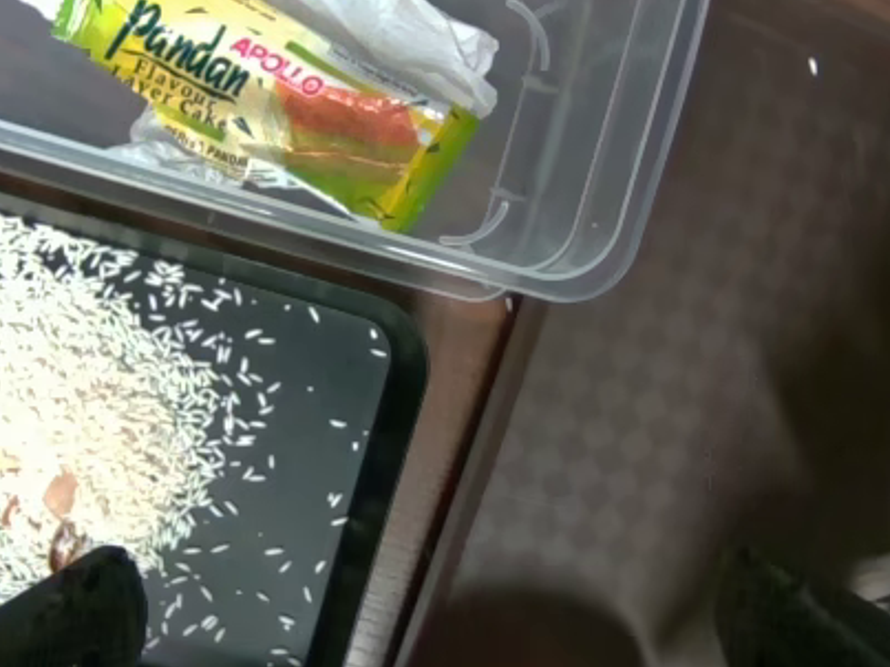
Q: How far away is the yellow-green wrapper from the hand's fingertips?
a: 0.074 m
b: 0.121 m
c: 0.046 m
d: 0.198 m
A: d
